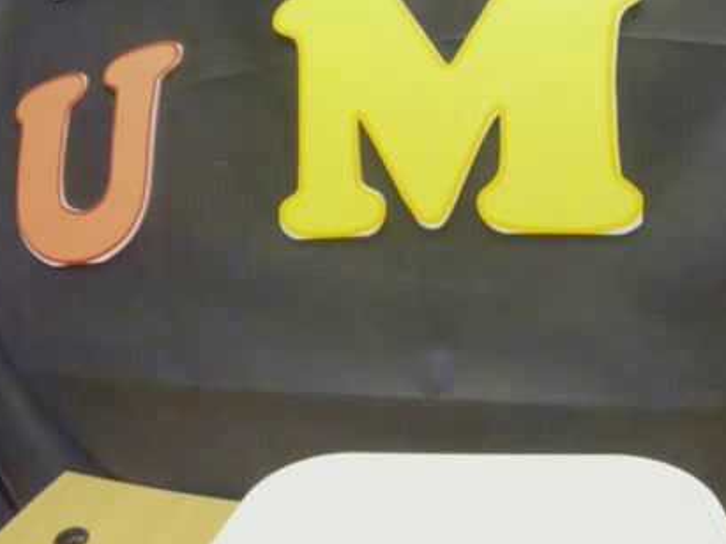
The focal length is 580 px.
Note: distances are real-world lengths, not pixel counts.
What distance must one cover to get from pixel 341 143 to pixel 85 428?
585 mm

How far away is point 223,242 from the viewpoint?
23.44 inches

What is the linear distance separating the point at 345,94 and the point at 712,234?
0.365m

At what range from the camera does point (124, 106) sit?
618mm

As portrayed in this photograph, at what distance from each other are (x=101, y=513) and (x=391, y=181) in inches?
24.33

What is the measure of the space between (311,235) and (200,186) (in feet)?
0.489

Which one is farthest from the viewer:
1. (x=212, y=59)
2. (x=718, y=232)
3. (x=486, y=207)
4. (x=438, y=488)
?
(x=212, y=59)

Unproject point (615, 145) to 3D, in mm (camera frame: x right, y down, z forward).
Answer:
(206, -130, 440)

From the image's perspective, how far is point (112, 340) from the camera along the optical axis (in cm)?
67.3

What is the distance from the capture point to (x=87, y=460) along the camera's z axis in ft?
2.519

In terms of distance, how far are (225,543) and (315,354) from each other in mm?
382

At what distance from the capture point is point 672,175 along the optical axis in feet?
1.393

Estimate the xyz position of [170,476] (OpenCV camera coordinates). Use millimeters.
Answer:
(-285, 294, 705)

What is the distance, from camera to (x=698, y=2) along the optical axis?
38.5cm

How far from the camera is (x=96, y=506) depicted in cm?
68.0

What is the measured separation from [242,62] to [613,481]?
21.74 inches

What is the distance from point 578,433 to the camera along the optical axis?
1.650 feet

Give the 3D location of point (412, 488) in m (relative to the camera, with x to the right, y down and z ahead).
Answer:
(0.018, 0.106, 0.229)

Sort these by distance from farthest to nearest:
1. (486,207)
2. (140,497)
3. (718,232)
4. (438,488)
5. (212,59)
(140,497), (212,59), (486,207), (718,232), (438,488)

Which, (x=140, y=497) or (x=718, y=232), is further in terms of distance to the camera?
(x=140, y=497)

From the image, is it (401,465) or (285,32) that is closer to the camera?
(401,465)

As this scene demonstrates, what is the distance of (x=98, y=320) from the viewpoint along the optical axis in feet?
2.218

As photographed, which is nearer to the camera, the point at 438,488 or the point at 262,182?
the point at 438,488
